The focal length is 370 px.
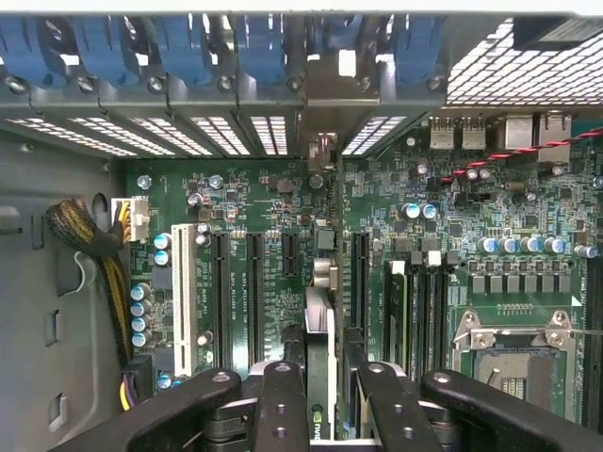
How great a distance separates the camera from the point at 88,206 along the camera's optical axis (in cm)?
18.8

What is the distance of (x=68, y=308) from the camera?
0.566ft

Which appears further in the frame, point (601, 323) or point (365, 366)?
point (601, 323)

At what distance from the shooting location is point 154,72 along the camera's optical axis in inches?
4.19

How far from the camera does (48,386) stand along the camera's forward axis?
0.522 feet

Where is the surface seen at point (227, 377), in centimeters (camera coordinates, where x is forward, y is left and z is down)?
(10.1, 2.0, 4.0)

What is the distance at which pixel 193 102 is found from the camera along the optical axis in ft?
0.361

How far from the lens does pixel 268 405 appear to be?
85mm

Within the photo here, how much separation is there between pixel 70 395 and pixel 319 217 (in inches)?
6.13

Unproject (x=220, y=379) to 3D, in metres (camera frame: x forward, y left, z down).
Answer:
(0.100, 0.022, 0.040)

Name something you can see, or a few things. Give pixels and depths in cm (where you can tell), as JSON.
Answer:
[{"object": "open processor socket", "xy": [513, 348], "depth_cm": 22.4}, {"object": "gpu", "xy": [320, 329]}, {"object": "green motherboard", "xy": [245, 217], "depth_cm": 21.9}]

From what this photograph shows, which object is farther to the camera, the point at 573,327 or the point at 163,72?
the point at 573,327

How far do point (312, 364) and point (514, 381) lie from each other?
0.543 feet

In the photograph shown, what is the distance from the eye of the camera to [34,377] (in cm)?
15.1

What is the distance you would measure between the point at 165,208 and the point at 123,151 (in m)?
0.042

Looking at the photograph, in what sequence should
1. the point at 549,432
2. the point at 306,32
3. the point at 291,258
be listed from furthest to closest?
the point at 291,258, the point at 306,32, the point at 549,432

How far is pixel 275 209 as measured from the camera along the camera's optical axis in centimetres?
21.9

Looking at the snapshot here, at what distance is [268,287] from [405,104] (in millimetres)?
141
